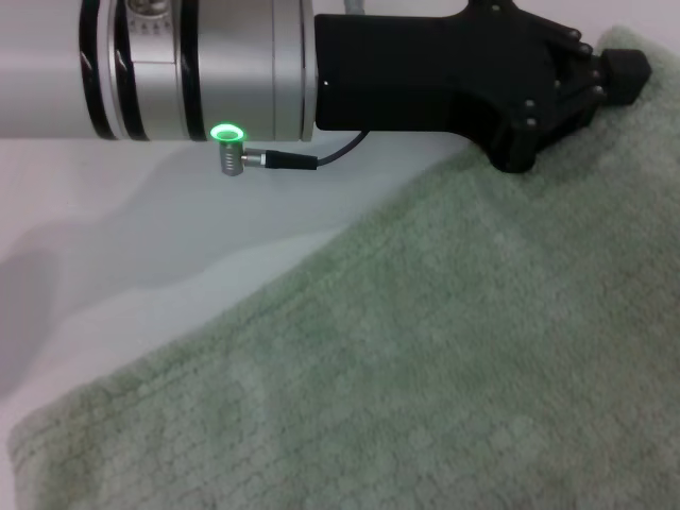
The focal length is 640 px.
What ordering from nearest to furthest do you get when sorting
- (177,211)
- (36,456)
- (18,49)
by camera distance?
(18,49) → (36,456) → (177,211)

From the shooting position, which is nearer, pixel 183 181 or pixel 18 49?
pixel 18 49

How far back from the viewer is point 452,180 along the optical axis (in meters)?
0.296

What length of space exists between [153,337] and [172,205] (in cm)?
8.3

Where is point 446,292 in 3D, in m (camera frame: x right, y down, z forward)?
(0.042, 0.015, 0.272)

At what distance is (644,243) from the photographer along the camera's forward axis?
0.844ft

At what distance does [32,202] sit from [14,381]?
126mm

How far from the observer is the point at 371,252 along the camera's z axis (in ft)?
0.960

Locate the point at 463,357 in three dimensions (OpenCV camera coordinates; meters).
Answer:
(0.046, 0.040, 0.256)

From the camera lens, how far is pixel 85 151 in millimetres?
423

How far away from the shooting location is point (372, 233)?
297 millimetres

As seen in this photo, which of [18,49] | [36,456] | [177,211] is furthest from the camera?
[177,211]

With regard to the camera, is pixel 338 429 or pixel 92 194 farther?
pixel 92 194

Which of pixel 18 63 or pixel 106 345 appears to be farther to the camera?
pixel 106 345

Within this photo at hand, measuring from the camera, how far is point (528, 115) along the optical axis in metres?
0.248

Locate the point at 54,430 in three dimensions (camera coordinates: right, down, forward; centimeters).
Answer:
(-12.9, 7.7, 28.8)

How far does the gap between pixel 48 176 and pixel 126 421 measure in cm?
20.9

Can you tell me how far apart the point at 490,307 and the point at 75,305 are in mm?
226

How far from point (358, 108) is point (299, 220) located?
0.297 ft

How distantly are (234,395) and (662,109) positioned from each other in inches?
8.79

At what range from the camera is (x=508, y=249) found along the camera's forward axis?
0.274 metres

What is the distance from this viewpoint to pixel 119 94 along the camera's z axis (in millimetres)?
232

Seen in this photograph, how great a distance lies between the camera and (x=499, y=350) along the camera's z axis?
0.831 feet
